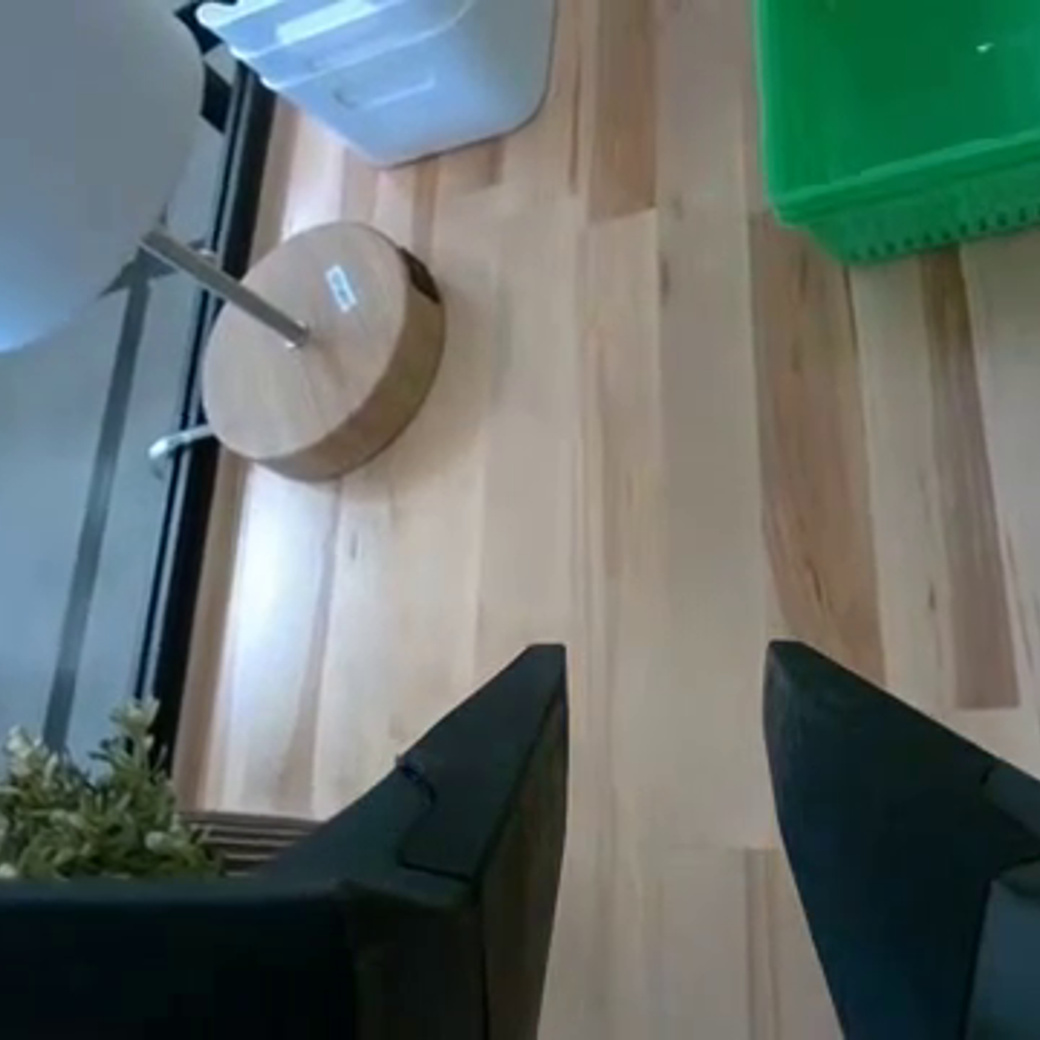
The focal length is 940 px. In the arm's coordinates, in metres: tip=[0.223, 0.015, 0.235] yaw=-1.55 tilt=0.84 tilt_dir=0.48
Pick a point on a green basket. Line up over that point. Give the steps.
Green basket: pixel (934, 96)
Going straight down, the gripper lands at: (953, 827)
Offset right in the image ≈ 0.036 m (measured in the arm's xy plane; from this camera angle, the point appears left of the landing spot)
Offset up in the image ≈ 0.302 m
Image right, in the arm's axes = (cos(yaw), sin(yaw)) = (cos(-1.55), sin(-1.55)) = (0.021, -1.000)
Image up, in the arm's axes = (-sin(yaw), cos(yaw)) = (1.000, 0.021)
Move = offset right * image right + offset up * image up = 0.036 * (0.021, -1.000) + 0.302 * (1.000, 0.021) = (0.303, -0.030) m
Goal = tip + move = (0.223, 0.015) + (0.303, -0.030) = (0.526, -0.015) m
Length of the move = sqrt(0.303^2 + (-0.030)^2) = 0.304 m
Lined up before the move (within 0.02 m)? 0.304 >= 0.02, so no
